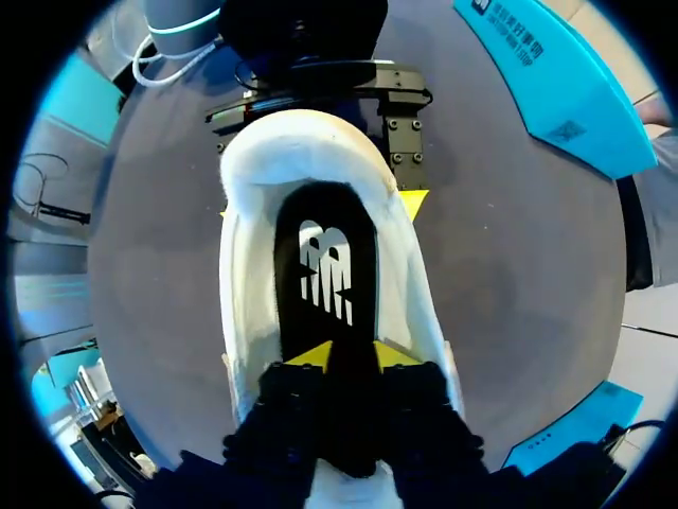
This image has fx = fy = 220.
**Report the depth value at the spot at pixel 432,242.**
16.5cm, roughly.

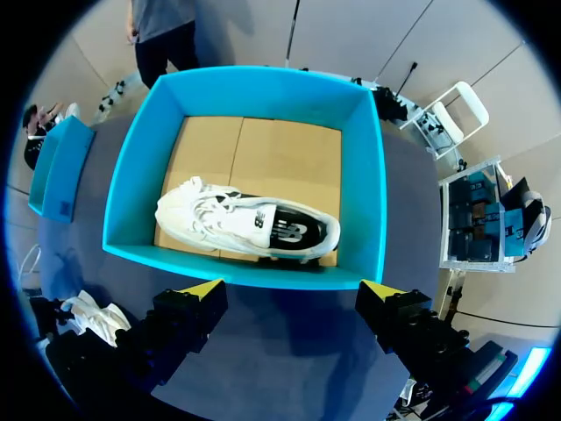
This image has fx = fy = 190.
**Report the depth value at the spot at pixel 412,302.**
6.7cm, roughly.

